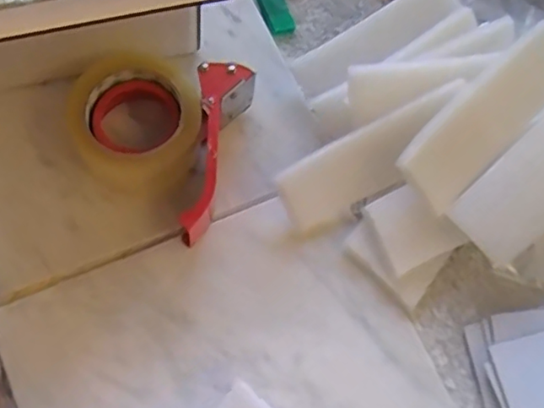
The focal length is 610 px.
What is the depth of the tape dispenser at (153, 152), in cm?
49.6
